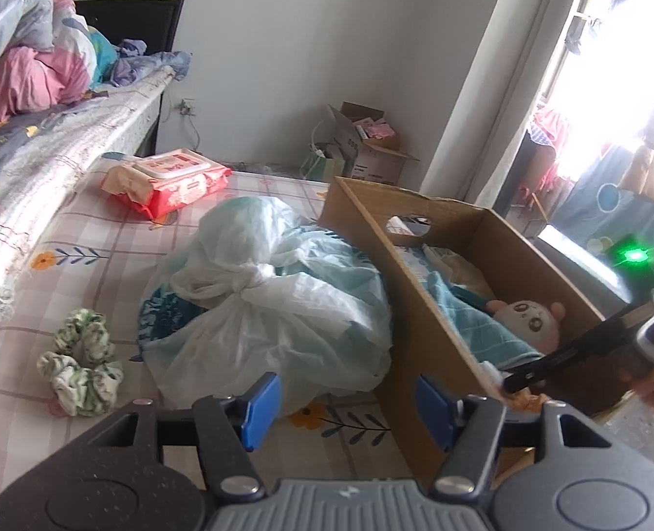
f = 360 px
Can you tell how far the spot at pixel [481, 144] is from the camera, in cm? Around 169.3 centimeters
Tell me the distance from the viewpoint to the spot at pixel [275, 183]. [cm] Around 69.2 centimeters
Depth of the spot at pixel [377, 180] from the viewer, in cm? Around 192.8 centimeters
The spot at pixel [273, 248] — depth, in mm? Around 297 millimeters
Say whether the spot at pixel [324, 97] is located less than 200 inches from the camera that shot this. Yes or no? Yes
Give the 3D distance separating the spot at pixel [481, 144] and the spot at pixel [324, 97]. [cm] Around 90.8 centimeters
